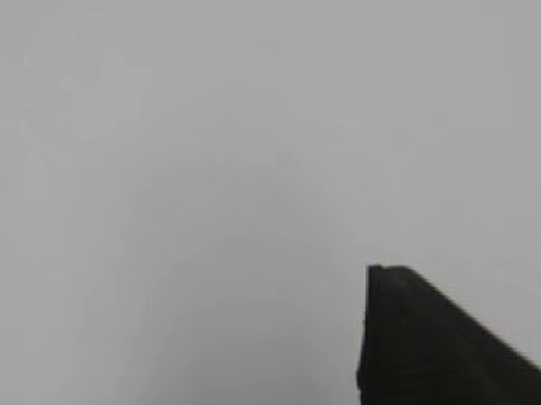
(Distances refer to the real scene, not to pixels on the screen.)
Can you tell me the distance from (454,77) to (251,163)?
0.13 m

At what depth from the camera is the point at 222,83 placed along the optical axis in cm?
43.9

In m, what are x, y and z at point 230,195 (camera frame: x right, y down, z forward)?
(-0.020, -0.004, 0.400)

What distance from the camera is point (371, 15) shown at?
1.560ft

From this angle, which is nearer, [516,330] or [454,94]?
[516,330]

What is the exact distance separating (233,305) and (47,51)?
0.620 feet

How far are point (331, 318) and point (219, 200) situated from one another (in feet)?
0.27

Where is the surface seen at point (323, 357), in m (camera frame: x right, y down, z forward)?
(0.023, 0.070, 0.361)

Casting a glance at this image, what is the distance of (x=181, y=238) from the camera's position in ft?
1.26

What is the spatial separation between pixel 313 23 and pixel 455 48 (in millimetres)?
82

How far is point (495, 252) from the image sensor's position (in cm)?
39.8

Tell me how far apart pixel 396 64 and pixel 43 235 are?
0.22 meters

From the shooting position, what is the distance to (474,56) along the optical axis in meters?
0.47

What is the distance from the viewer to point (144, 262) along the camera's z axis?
1.234 ft

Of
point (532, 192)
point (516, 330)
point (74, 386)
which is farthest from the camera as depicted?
point (532, 192)

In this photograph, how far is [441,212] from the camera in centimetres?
40.7

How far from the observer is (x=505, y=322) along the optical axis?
14.90 inches

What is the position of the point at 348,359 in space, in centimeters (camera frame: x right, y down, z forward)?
(3.4, 7.0, 36.1)

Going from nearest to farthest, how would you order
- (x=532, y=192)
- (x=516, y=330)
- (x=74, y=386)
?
(x=74, y=386) → (x=516, y=330) → (x=532, y=192)

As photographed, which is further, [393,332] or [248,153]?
[248,153]

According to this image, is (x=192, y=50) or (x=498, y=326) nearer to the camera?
(x=498, y=326)

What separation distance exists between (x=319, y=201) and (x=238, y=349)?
0.295 ft

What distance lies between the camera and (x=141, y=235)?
38.4 centimetres
